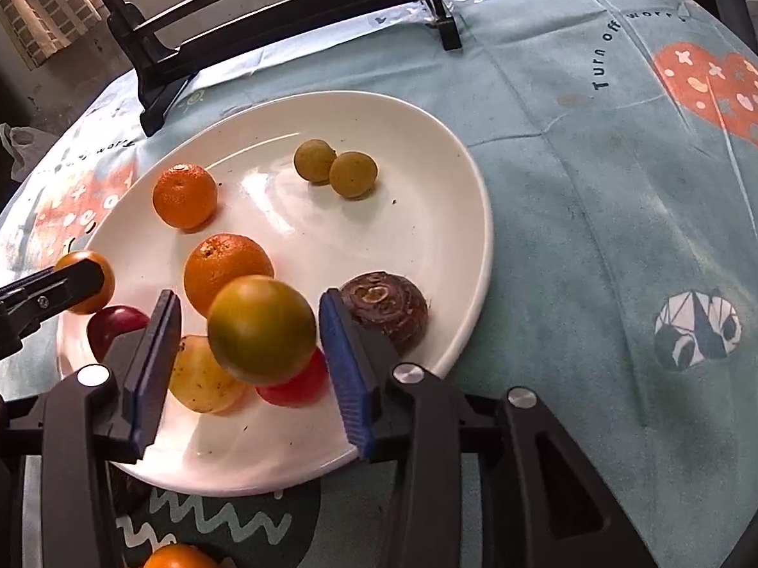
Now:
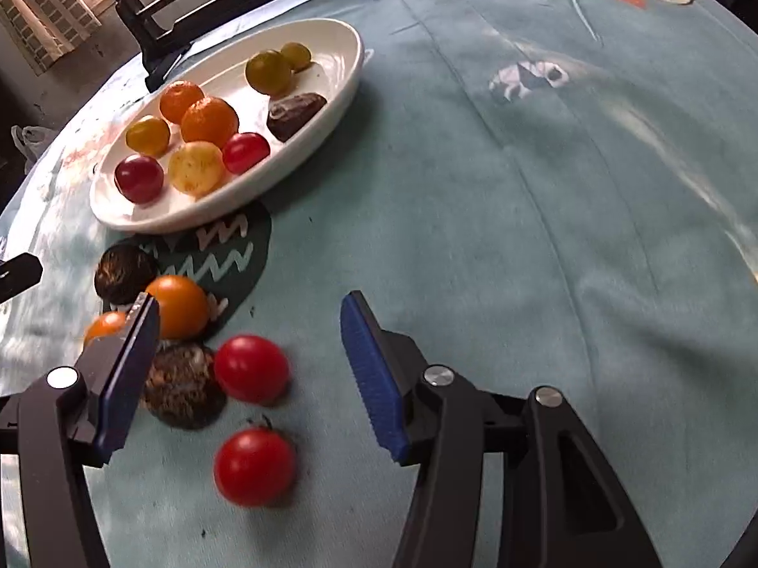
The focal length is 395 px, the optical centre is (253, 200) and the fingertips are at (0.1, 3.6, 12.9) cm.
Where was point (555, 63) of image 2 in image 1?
[731, 304]
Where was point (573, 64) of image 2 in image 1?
[745, 307]
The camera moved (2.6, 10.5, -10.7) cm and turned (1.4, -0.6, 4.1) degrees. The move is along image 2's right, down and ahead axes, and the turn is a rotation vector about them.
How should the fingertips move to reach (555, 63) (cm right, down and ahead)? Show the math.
In image 1: (731, 304)
Lens distortion: too large to triangulate
Depth by eye: about 16.2 cm
Right of the camera: about 16.9 cm
Down from the camera: about -7.7 cm
From the fingertips = (right, down, depth) - fingertips = (16.9, -7.7, 16.2) - (0.1, 3.6, 12.9) = (16.8, -11.3, 3.3) cm
Between the fingers? no
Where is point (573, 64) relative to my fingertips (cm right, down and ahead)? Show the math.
In image 1: (745, 307)
Lens distortion: too large to triangulate
Depth by eye: about 15.5 cm
Right of the camera: about 17.7 cm
Down from the camera: about -7.5 cm
From the fingertips = (right, down, depth) - fingertips = (17.7, -7.5, 15.5) - (0.1, 3.6, 12.9) = (17.6, -11.1, 2.6) cm
Between the fingers? no
